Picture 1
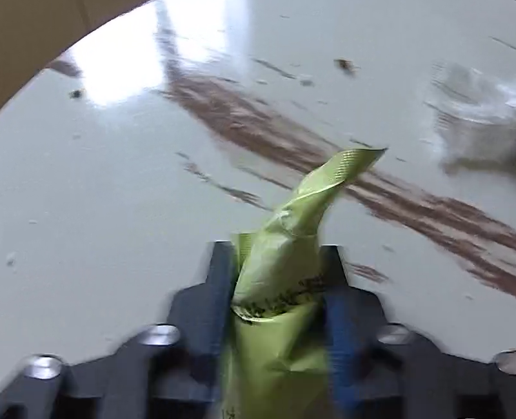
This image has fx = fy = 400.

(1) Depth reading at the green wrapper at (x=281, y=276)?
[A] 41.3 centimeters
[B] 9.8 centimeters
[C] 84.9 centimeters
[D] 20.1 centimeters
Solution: [B] 9.8 centimeters
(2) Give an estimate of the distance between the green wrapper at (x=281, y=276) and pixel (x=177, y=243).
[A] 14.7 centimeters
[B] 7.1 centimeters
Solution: [B] 7.1 centimeters
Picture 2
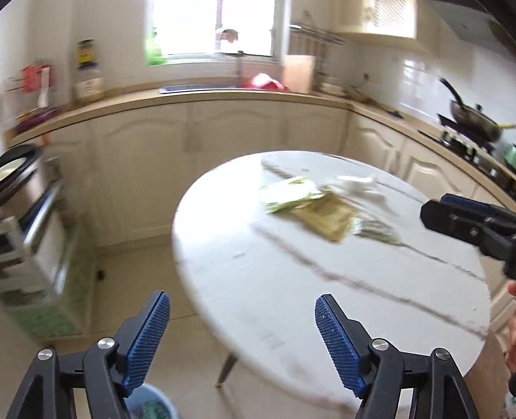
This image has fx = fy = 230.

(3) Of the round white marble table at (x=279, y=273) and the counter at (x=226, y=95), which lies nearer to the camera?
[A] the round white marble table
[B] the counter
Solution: [A] the round white marble table
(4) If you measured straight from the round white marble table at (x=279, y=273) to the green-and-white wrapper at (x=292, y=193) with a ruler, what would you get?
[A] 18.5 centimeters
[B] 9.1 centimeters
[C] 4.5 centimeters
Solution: [A] 18.5 centimeters
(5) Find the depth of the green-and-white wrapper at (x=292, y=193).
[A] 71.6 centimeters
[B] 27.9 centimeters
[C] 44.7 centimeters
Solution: [C] 44.7 centimeters
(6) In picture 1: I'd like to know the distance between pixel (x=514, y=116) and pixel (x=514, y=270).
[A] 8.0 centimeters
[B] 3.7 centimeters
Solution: [A] 8.0 centimeters
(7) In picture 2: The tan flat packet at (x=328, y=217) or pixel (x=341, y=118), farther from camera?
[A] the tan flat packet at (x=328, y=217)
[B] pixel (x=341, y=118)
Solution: [B] pixel (x=341, y=118)
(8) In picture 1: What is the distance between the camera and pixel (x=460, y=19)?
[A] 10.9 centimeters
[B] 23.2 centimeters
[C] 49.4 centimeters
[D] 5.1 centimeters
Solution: [B] 23.2 centimeters
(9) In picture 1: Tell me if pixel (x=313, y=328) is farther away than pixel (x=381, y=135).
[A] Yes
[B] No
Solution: [B] No
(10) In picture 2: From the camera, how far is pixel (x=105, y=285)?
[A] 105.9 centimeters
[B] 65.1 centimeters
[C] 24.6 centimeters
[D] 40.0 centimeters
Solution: [A] 105.9 centimeters
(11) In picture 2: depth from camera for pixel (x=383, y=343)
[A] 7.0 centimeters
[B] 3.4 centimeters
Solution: [A] 7.0 centimeters
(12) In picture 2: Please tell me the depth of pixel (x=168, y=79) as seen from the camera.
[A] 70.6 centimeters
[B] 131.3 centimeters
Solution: [B] 131.3 centimeters
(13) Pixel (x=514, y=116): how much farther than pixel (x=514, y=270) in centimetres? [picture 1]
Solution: 2.7 centimeters
